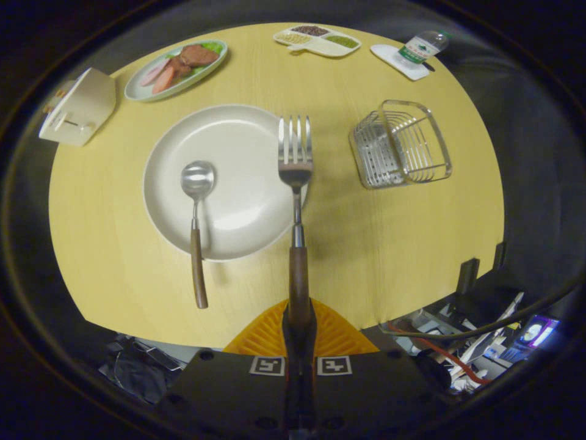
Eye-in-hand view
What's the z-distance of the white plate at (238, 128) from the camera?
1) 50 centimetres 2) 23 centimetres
2
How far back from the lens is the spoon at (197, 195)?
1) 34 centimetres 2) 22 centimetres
2
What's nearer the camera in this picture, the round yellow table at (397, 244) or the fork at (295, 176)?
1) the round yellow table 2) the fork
2
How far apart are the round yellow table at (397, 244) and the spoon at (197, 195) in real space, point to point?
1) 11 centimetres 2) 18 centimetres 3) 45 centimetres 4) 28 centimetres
4
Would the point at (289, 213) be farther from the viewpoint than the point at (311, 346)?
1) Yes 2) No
1
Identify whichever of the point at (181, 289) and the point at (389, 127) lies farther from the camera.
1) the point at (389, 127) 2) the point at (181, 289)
2
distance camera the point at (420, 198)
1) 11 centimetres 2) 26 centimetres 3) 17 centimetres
2
